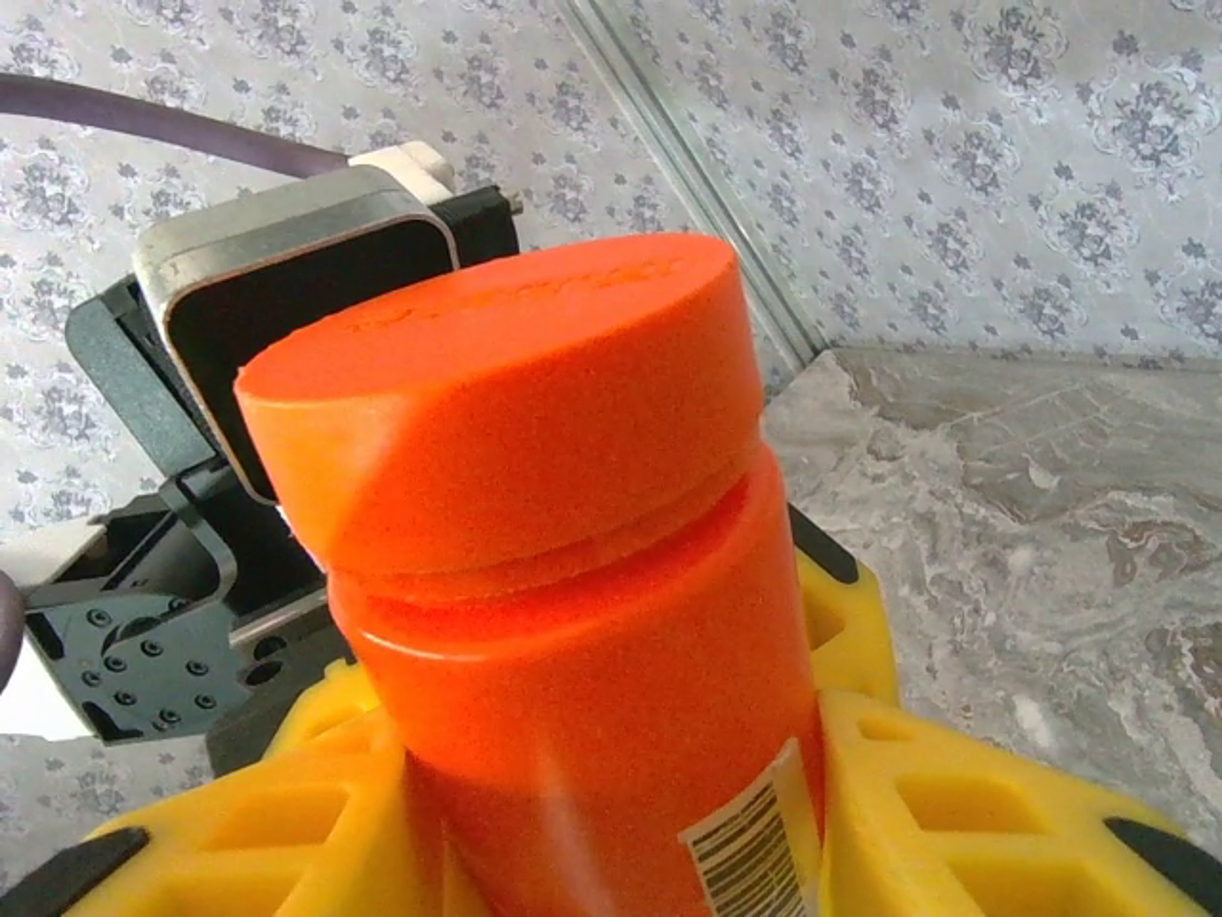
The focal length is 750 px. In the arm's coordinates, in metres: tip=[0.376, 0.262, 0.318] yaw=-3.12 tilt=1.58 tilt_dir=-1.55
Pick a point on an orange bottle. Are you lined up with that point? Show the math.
Orange bottle: at (520, 463)
Spot straight below the gripper: (622, 741)
Error right in the image ~ 0.021 m (measured in the arm's xy plane; from this camera angle, the point appears left of the landing spot)
Error up in the image ~ -0.020 m (measured in the arm's xy plane; from this camera angle, the point appears above the landing spot)
Image right, in the arm's axes = (cos(yaw), sin(yaw)) = (cos(-3.12), sin(-3.12)) = (-1.000, -0.022)
Image up, in the arm's axes = (-sin(yaw), cos(yaw)) = (0.022, -1.000)
Move = error right * image right + error up * image up = 0.021 * (-1.000, -0.022) + (-0.020) * (0.022, -1.000) = (-0.021, 0.020) m
Goal = tip + move = (0.376, 0.262) + (-0.021, 0.020) = (0.355, 0.282) m
Distance to move = sqrt((-0.021)**2 + 0.020**2) = 0.029 m
Lined up (within 0.02 m)? 0.029 >= 0.02, so no
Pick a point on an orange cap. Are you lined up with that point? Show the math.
Orange cap: at (503, 411)
Spot straight below the gripper: (622, 741)
Error right in the image ~ 0.023 m (measured in the arm's xy plane; from this camera angle, the point appears left of the landing spot)
Error up in the image ~ -0.020 m (measured in the arm's xy plane; from this camera angle, the point appears above the landing spot)
Image right, in the arm's axes = (cos(yaw), sin(yaw)) = (cos(-3.12), sin(-3.12)) = (-1.000, -0.022)
Image up, in the arm's axes = (-sin(yaw), cos(yaw)) = (0.022, -1.000)
Move = error right * image right + error up * image up = 0.023 * (-1.000, -0.022) + (-0.020) * (0.022, -1.000) = (-0.023, 0.019) m
Goal = tip + move = (0.376, 0.262) + (-0.023, 0.019) = (0.353, 0.281) m
Distance to move = sqrt((-0.023)**2 + 0.019**2) = 0.030 m
Lined up (within 0.02 m)? 0.030 >= 0.02, so no
